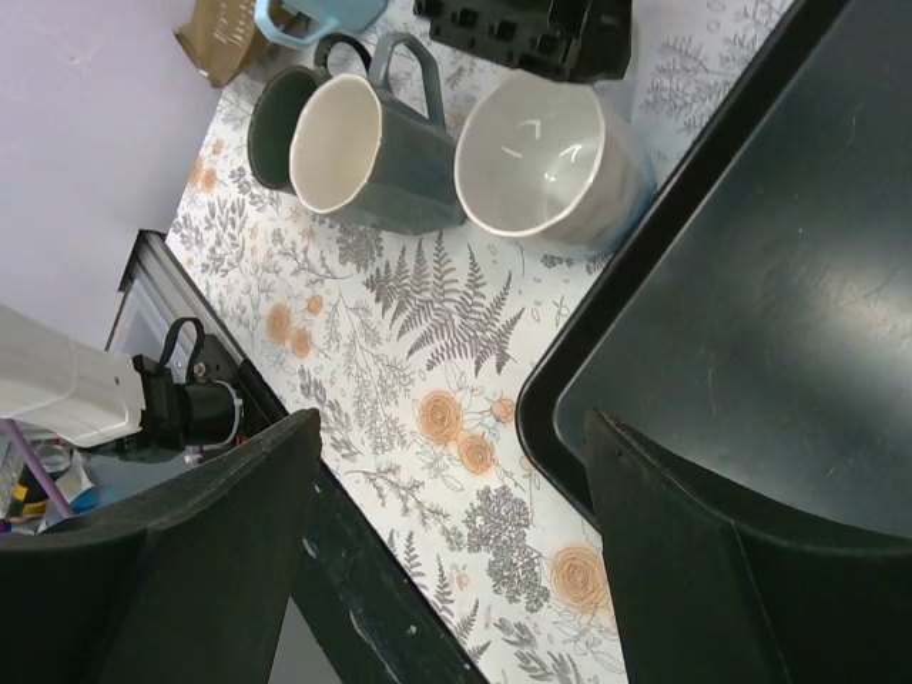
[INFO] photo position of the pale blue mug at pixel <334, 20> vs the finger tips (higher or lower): Higher
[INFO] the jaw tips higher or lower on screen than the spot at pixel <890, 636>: Higher
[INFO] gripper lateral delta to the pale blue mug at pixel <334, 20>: Left 10.2 centimeters
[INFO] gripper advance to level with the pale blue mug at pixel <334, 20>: 42.1 centimeters
